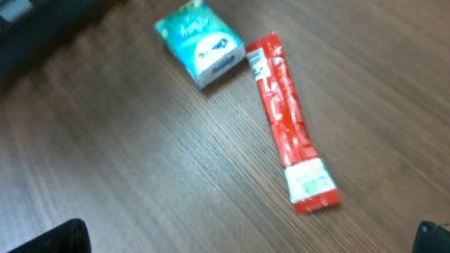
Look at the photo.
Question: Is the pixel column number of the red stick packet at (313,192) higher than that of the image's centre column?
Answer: Yes

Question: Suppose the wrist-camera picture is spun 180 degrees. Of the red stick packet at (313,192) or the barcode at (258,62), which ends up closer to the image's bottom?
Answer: The barcode

